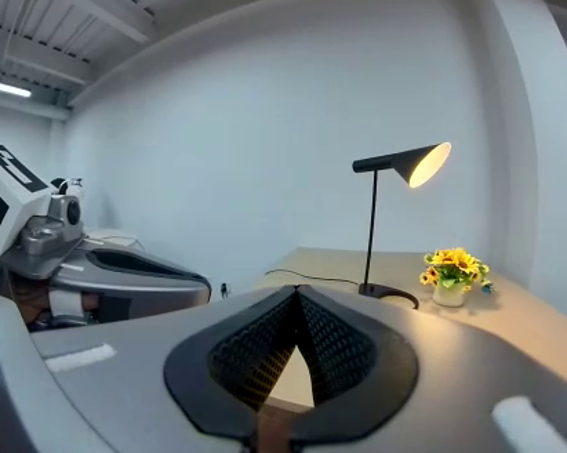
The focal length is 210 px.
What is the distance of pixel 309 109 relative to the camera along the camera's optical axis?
44.72 inches

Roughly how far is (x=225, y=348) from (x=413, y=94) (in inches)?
54.50

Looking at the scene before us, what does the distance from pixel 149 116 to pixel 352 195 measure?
1.955 m

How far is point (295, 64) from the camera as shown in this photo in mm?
1109

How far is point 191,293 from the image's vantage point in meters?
0.136

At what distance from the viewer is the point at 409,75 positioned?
0.895 metres

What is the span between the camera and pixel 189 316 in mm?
74

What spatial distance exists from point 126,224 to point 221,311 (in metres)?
2.475

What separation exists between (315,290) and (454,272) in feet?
2.032

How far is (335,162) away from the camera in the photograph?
1.137m

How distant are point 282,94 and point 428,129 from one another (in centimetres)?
93.4

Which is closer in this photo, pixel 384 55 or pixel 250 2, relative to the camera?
pixel 384 55

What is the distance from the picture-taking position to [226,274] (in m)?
1.526

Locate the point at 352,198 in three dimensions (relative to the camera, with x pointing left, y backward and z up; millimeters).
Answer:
(-392, -1137, 154)

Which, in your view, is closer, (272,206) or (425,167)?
(425,167)

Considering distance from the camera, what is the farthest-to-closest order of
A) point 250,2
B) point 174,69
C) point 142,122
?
point 142,122 → point 174,69 → point 250,2

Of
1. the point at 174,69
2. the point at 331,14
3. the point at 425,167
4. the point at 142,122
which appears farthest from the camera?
the point at 142,122

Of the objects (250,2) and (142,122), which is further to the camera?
(142,122)

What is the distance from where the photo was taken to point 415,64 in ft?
2.831

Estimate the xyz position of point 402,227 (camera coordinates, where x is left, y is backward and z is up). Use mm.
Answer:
(-654, -1061, -22)

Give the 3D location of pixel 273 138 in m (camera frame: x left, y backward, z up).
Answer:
(0.066, -1.246, 0.556)

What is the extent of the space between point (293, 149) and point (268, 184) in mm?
271

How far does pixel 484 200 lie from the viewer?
2.867 feet
